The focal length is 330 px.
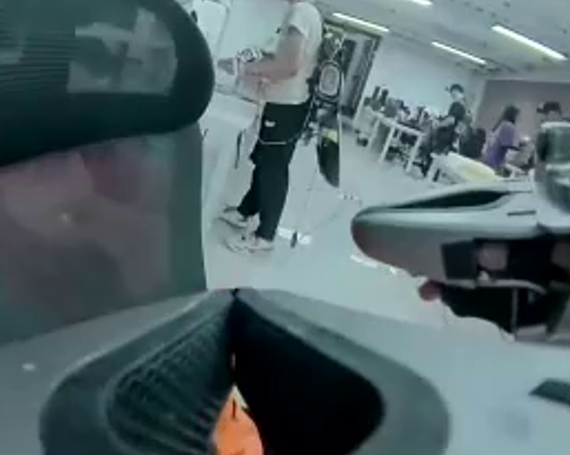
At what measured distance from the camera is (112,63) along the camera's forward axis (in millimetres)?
247

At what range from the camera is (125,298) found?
401 mm

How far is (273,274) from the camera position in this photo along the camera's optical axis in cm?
201.7

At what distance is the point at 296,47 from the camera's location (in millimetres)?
1427

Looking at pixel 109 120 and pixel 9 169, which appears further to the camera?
pixel 109 120

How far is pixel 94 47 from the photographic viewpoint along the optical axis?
8.73 inches

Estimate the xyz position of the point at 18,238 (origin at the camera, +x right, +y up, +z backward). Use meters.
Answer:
(-0.220, -0.023, -0.235)

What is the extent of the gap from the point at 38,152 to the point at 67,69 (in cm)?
7.5

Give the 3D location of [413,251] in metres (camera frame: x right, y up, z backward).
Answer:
(0.064, -0.014, -0.171)

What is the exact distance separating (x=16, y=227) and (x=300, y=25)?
1.54 m

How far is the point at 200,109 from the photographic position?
14.56 inches

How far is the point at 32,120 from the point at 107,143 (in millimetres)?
115

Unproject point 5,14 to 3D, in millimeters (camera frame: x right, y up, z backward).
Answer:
(-170, 121, -131)

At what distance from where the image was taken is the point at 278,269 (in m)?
2.07

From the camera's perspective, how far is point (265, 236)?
2.04 meters

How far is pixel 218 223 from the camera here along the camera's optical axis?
219.7 cm

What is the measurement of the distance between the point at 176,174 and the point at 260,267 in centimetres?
160.3

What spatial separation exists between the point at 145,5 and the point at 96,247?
0.863 feet

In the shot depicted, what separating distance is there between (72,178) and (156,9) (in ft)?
0.63
